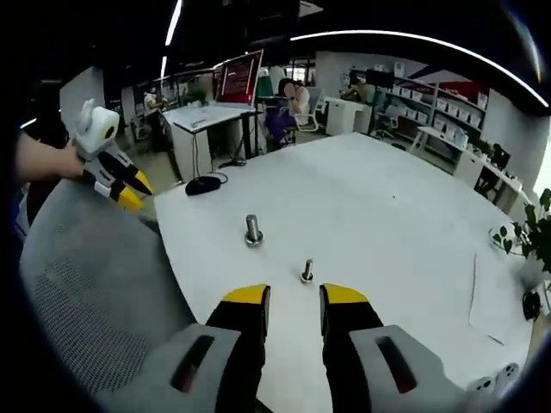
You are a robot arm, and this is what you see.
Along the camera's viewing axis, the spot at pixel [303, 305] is 0.26 meters out.
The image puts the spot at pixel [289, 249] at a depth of 0.35 meters.
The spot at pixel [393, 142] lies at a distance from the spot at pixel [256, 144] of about 3.29 meters.
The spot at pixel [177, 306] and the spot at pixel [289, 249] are 0.24 meters apart.
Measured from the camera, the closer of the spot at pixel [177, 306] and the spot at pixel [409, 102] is the spot at pixel [177, 306].
